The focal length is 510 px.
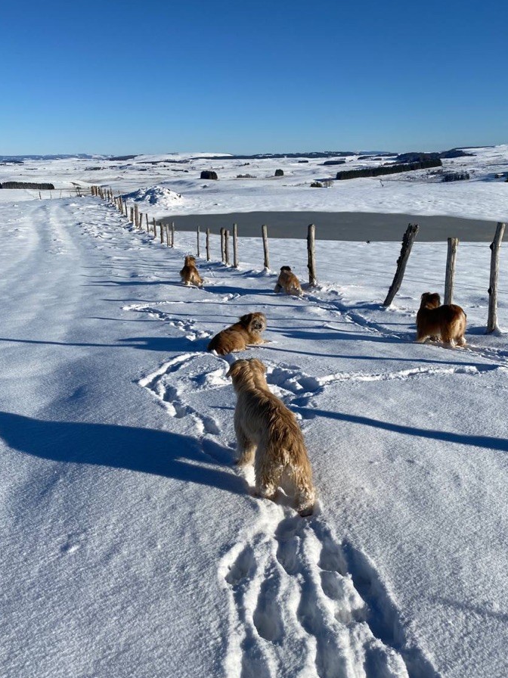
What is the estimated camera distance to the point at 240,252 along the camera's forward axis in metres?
22.9

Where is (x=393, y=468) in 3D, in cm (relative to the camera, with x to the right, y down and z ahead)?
(117, 108, 424)

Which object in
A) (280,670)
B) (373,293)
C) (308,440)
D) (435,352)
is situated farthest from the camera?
(373,293)

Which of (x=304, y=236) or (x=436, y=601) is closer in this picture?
(x=436, y=601)

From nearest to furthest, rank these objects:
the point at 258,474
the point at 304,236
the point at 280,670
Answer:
the point at 280,670 < the point at 258,474 < the point at 304,236

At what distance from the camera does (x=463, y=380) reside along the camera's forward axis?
631cm

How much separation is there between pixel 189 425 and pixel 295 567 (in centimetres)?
211

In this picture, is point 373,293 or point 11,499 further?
point 373,293

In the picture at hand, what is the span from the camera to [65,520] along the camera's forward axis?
11.6 feet

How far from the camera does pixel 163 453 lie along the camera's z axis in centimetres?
444

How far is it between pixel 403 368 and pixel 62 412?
4.28m

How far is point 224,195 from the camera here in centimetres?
5402

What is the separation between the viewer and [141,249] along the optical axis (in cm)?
2273

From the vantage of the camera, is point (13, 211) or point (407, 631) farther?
point (13, 211)

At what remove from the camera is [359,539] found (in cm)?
338

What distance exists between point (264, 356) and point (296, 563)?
14.3 feet

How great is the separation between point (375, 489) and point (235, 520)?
3.77 ft

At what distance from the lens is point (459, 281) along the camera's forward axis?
14824 mm

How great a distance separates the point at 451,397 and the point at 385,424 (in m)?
1.18

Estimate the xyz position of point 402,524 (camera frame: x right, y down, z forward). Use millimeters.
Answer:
(1035, 1294, 3520)

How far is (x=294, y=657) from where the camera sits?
8.35 ft

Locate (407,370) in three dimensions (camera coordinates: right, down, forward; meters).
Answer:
(2.03, 0.42, 6.75)

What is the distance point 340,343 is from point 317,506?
4.70m
